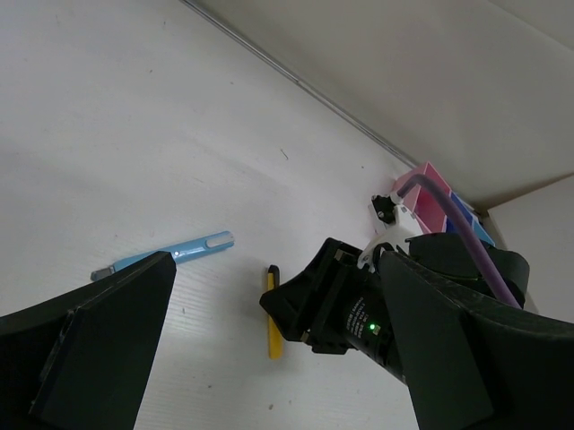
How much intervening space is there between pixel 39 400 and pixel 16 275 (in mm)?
250

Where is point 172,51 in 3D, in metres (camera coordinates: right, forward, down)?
(-0.152, 0.455, -0.220)

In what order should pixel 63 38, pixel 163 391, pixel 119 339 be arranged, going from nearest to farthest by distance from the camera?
pixel 119 339, pixel 163 391, pixel 63 38

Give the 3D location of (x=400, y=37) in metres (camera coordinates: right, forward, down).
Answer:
(0.180, 0.565, -0.297)

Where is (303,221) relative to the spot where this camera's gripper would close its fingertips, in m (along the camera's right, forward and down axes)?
(0.025, 0.330, -0.014)

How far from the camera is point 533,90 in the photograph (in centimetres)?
62.0

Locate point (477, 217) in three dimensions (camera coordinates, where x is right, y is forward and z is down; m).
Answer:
(0.484, 0.897, -0.008)

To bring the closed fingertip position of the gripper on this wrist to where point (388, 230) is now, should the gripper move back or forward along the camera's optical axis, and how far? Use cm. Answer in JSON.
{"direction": "forward", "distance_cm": 13.7}

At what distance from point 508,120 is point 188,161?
24.60 inches

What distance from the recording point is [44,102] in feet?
1.069

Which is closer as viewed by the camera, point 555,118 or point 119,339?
point 119,339

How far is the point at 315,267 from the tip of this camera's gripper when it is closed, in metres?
0.177

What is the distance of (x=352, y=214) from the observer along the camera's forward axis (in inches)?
21.86

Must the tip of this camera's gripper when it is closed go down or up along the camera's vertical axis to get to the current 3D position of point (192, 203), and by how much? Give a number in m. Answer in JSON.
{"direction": "up", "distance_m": 0.034}

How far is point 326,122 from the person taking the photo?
2.016 ft

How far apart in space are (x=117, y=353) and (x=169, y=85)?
39.9 centimetres

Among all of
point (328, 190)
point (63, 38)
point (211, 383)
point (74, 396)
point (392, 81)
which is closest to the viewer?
point (74, 396)

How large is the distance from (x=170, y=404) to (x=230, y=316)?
0.095 metres

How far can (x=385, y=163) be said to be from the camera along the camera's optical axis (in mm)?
687

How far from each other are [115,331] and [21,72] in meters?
0.347

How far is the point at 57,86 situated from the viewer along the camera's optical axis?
340 millimetres

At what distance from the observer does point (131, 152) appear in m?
0.361

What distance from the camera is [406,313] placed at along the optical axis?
4.53 inches

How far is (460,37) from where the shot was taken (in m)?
0.553

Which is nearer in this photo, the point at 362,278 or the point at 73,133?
the point at 362,278

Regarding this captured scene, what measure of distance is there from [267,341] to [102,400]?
0.968 ft
